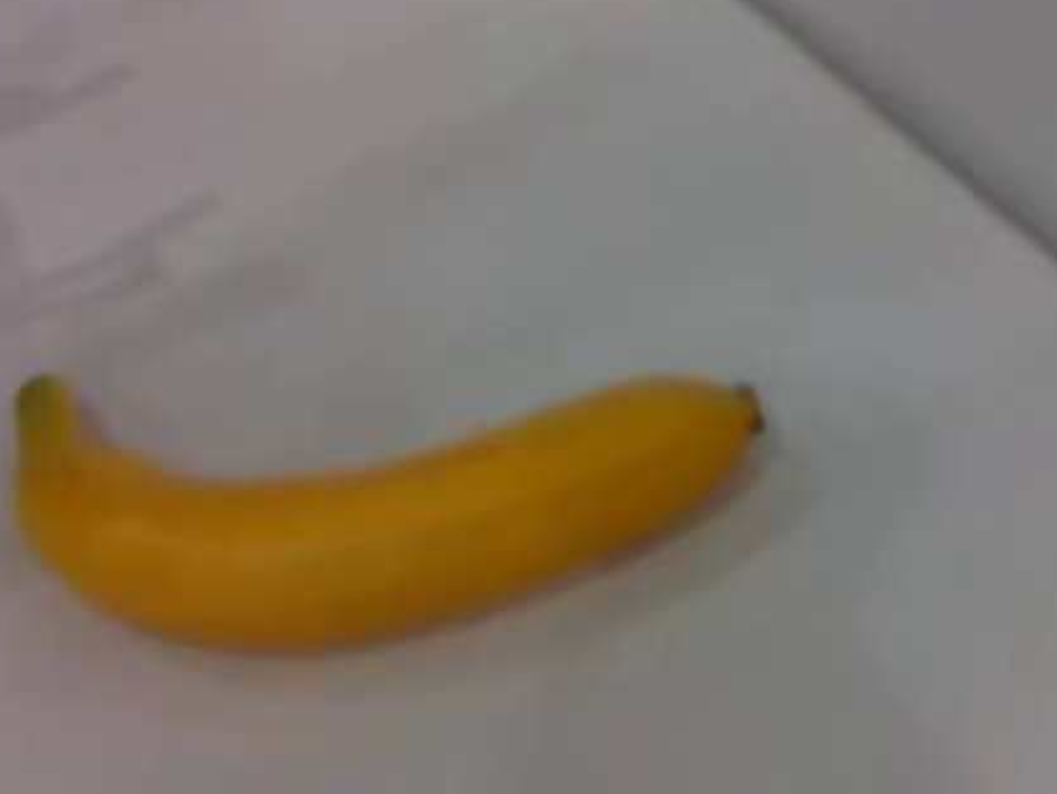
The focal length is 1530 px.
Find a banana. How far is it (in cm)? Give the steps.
Location: (371, 536)
Endpoints: (16, 513), (688, 515)
Size in the image = sqrt((688 - 16)**2 + (515 - 513)**2) = 672 px
Physical size ~ 16.1 cm
Distance from the camera = focal length * physical size / size in the image = 1530 * 16.1 / 672 = 36.7 cm
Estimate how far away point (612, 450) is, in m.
0.366
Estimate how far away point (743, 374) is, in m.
0.417
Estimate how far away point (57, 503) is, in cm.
36.0
